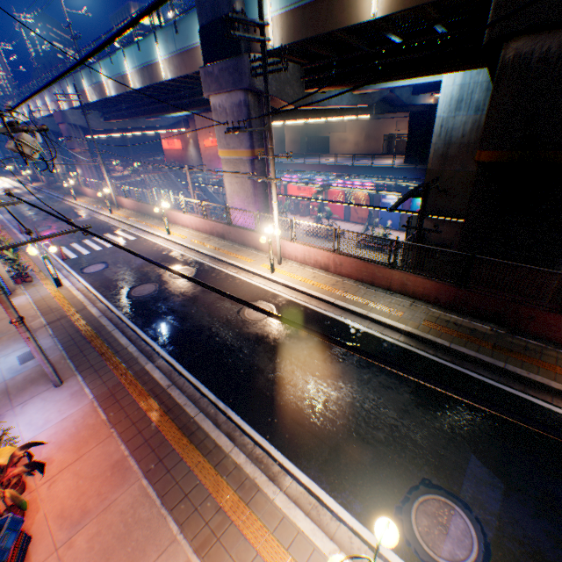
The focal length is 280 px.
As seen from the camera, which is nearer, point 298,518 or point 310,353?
point 298,518

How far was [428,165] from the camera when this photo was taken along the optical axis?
18500 millimetres

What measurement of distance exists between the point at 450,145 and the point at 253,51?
12656mm

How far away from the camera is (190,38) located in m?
16.2

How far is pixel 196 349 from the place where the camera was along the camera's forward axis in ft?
31.3

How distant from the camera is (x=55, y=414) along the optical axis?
24.4 feet

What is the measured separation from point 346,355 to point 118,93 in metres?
28.8

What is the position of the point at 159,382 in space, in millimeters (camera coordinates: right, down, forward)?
(-3527, 2941, 8148)

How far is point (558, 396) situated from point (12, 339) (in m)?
17.3

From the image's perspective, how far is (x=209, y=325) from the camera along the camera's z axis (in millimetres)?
10695

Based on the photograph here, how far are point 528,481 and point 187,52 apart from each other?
23409mm

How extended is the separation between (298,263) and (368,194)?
72.5ft

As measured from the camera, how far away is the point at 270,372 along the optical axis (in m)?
8.46

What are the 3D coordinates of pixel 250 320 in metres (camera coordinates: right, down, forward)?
(-1.16, 1.53, 10.77)

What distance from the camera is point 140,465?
614 centimetres

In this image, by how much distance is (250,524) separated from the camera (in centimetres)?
510

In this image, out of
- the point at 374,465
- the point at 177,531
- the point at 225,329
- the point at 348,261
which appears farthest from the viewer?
the point at 348,261

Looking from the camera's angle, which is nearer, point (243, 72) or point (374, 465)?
point (374, 465)

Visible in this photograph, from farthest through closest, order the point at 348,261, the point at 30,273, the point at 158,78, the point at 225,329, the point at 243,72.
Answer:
1. the point at 158,78
2. the point at 30,273
3. the point at 243,72
4. the point at 348,261
5. the point at 225,329

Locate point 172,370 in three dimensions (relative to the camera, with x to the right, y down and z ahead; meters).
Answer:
(-3.40, 2.79, 8.80)

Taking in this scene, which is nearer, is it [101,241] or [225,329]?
[225,329]

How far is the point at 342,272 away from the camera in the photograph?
500 inches

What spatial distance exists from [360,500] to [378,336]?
5.01 metres
